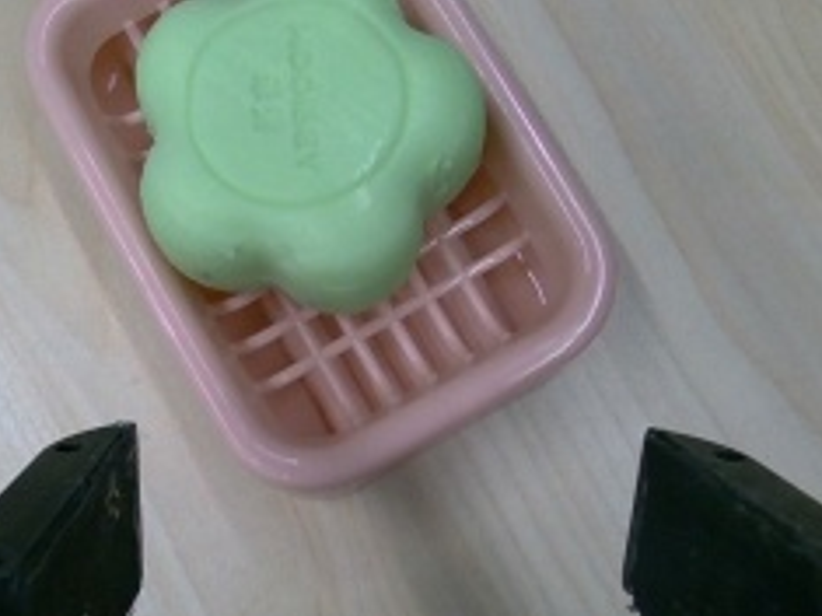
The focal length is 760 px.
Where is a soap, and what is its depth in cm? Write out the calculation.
Pixel: (313, 141)
Endpoints: (148, 155), (480, 155)
Span in pixels = 480 - 148 = 332 px
True span: about 6.0 cm
Depth = focal length * true span / span in pixels = 760 * 6.0 / 332 = 13.7 cm
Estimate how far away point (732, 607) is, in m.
0.078
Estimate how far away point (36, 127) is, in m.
0.191
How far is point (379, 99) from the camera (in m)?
0.130
